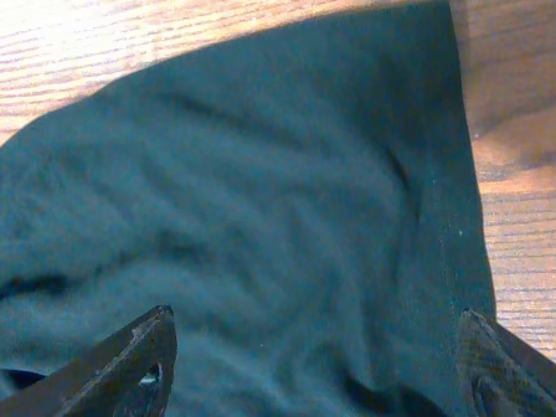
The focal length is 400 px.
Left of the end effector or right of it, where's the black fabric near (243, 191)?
Left, I think.
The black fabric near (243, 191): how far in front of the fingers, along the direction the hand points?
It's 13.4 cm.
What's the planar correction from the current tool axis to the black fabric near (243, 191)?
It's 4.2 cm to the left and 2.3 cm down.
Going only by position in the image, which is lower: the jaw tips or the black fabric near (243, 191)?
The jaw tips are lower in the image.
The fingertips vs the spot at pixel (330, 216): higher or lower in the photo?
The fingertips are lower in the photo.
